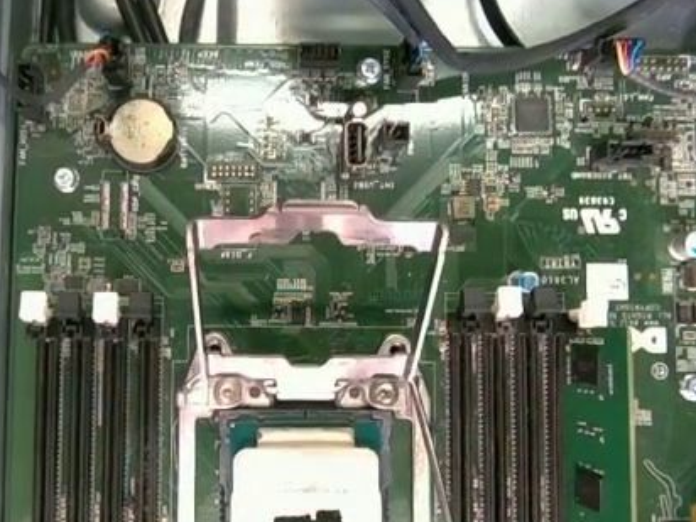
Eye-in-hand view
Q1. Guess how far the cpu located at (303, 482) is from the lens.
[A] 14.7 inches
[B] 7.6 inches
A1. [B]

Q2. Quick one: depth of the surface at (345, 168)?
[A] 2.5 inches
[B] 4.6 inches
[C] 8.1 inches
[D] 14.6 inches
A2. [C]

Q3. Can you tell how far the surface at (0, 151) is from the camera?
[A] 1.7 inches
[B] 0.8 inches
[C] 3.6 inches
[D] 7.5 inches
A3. [D]

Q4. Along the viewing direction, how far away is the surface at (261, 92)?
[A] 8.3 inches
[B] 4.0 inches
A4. [A]

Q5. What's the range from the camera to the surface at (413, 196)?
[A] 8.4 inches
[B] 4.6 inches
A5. [A]

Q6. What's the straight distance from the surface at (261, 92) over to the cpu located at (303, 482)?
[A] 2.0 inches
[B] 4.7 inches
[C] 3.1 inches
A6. [B]

